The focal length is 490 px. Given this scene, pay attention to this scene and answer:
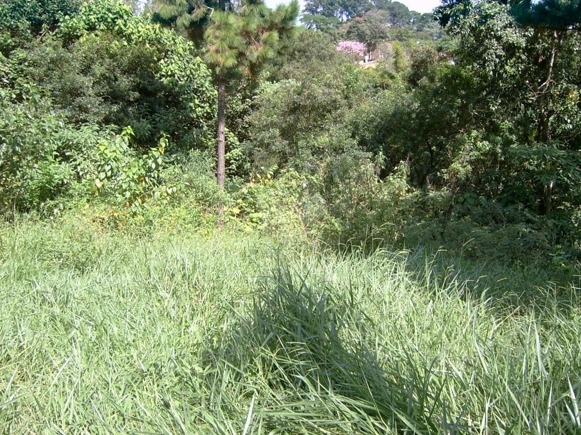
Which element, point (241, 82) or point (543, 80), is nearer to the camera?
point (543, 80)

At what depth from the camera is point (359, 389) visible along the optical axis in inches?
80.0

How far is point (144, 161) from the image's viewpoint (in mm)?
6985

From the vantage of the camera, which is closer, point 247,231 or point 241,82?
point 247,231

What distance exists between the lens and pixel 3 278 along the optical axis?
3836 millimetres

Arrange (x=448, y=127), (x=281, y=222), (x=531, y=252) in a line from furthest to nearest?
(x=448, y=127) → (x=281, y=222) → (x=531, y=252)

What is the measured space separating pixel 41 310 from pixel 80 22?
32.6 feet

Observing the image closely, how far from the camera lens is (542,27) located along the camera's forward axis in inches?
198

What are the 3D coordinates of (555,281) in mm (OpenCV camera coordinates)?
(2211, 534, 4121)

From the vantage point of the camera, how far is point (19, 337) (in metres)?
2.86

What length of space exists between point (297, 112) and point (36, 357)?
978 cm

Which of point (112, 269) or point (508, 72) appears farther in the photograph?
point (508, 72)

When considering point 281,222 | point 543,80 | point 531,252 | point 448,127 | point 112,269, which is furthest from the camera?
point 448,127

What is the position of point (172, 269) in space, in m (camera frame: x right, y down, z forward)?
(-0.91, 0.40, 3.82)

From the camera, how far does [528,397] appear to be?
1.83 m

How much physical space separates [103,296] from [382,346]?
2.05 m

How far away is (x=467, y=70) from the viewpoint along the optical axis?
8228 millimetres

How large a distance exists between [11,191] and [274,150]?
21.2 feet

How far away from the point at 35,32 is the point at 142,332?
37.3 ft

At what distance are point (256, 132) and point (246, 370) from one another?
10.3 metres

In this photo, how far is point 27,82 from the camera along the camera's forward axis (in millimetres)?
9681

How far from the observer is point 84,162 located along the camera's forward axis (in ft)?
25.6

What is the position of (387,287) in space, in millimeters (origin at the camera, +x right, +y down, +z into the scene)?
(609, 436, 3088)
